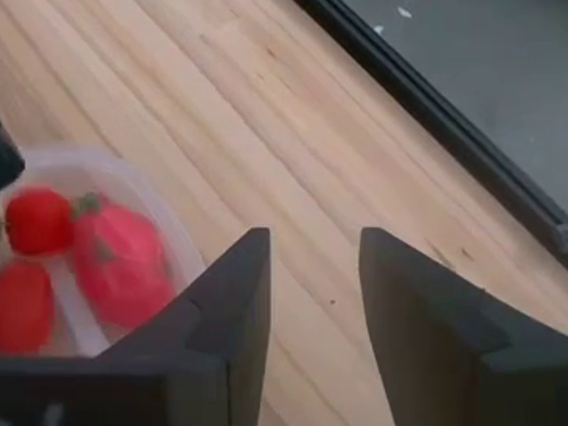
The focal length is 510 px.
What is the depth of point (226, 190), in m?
0.36
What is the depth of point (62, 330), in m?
0.28
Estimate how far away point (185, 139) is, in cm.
36.8
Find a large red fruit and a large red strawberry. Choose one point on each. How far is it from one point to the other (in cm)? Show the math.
Large red fruit: pixel (10, 317), depth ≈ 24.6 cm
Large red strawberry: pixel (117, 254), depth ≈ 26.0 cm
Offset across the image ≈ 5.5 cm
Depth offset = 26.0 - 24.6 = 1.4 cm
Straight-line distance = √(offset across the image² + depth offset²) = √(5.5² + 1.4²) = 5.7 cm
